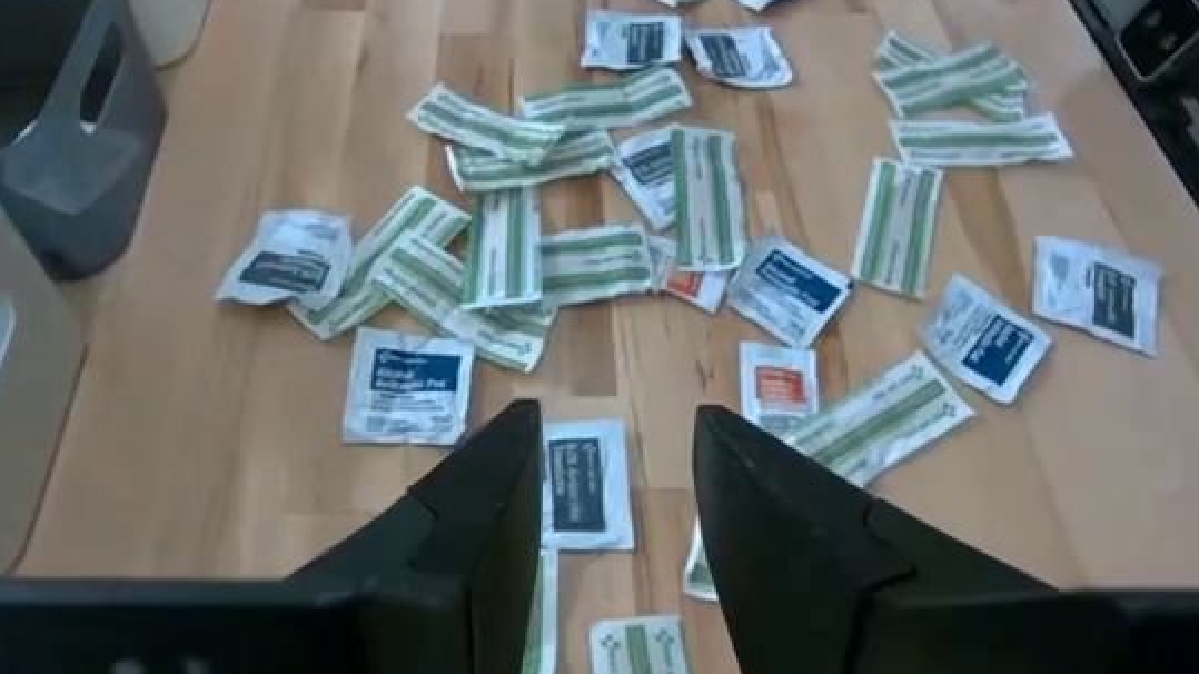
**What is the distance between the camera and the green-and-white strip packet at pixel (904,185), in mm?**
~369 millimetres

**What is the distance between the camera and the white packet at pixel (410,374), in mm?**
~300 millimetres

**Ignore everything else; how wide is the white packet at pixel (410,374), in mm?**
~49 millimetres

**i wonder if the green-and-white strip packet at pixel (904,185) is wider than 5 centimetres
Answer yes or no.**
no

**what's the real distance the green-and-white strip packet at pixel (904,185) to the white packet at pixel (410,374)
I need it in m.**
~0.265 metres

